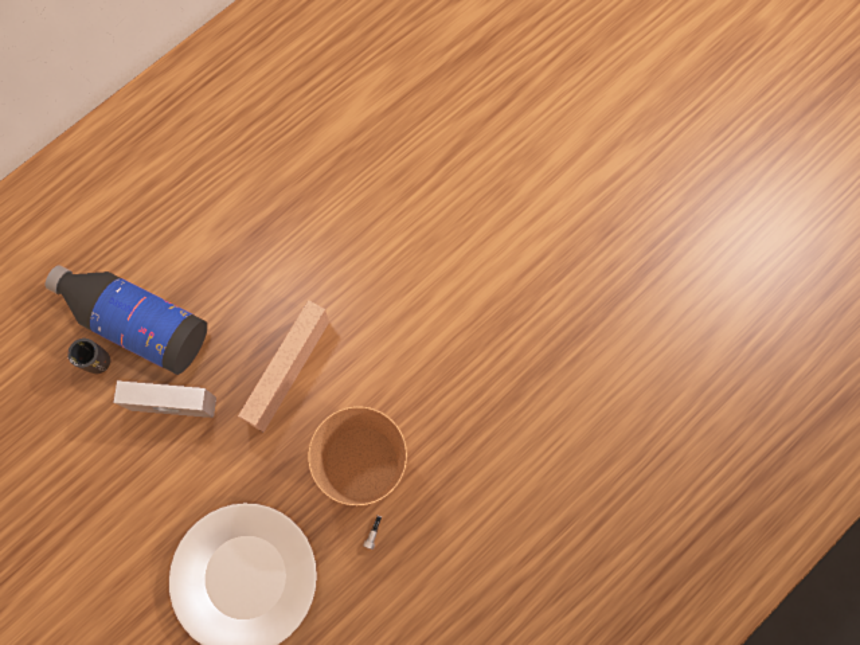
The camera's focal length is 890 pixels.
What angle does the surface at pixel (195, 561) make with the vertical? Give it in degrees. 64
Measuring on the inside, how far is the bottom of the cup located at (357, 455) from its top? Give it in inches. 3.7
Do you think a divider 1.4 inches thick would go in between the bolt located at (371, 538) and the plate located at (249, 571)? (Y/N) Y
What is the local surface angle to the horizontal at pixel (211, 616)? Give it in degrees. 27
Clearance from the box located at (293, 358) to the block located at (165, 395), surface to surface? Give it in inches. 1.5
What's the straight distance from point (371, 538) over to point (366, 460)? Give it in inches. 3.3
